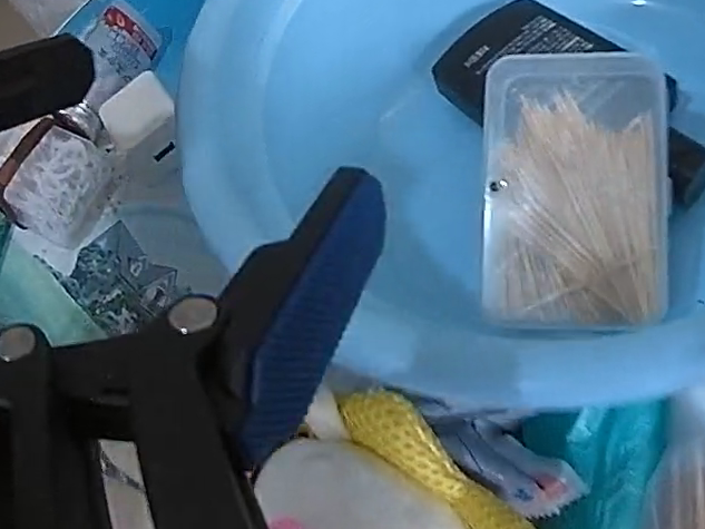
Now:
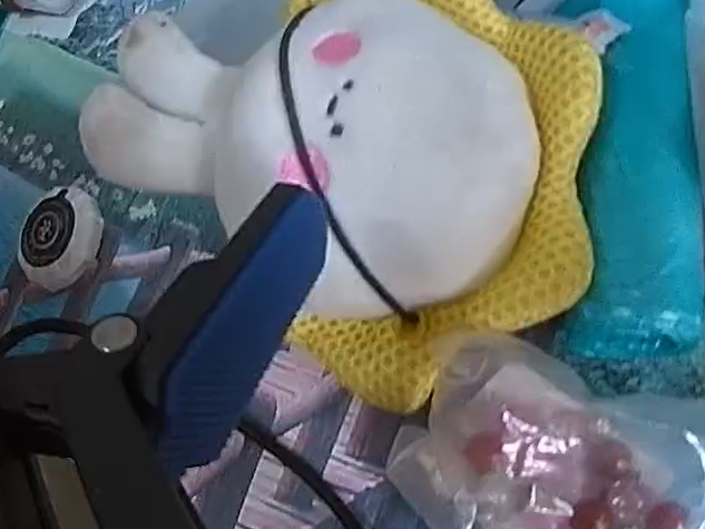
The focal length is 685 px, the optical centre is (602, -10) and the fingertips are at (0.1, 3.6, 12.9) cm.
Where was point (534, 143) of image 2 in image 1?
out of view
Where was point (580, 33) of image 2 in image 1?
[531, 506]
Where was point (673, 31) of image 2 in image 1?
[636, 482]
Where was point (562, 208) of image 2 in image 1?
out of view
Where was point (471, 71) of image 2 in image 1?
out of view
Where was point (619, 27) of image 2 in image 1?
[577, 488]
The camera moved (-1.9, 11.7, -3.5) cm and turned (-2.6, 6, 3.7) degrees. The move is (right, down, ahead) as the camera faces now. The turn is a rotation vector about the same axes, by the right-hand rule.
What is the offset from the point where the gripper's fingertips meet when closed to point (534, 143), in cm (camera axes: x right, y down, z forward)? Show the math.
In image 1: out of view, so can't triangulate
Depth ≈ 15.3 cm
Right of the camera = (x - centre x) × depth / focal length = (534 - 602) × 15.3 / 685 = -1.5 cm
Down from the camera = (y - centre y) × depth / focal length = (143 - (-10)) × 15.3 / 685 = 3.4 cm
Offset = (right, down, depth) - fingertips = (-1.5, 3.4, 15.3) - (0.1, 3.6, 12.9) = (-1.6, -0.2, 2.4) cm
Between the fingers? no
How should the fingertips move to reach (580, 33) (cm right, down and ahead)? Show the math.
In image 1: (531, 506)
Lens distortion: too large to triangulate
Depth ≈ 18.4 cm
Right of the camera = (x - centre x) × depth / focal length = (580 - 602) × 18.4 / 685 = -0.6 cm
Down from the camera = (y - centre y) × depth / focal length = (33 - (-10)) × 18.4 / 685 = 1.2 cm
Offset = (right, down, depth) - fingertips = (-0.6, 1.2, 18.4) - (0.1, 3.6, 12.9) = (-0.7, -2.4, 5.5) cm
Between the fingers? no
